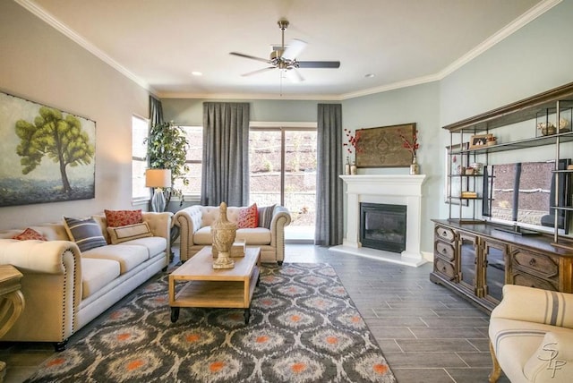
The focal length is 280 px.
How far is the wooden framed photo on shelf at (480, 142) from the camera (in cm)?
317.0
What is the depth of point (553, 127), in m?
2.344
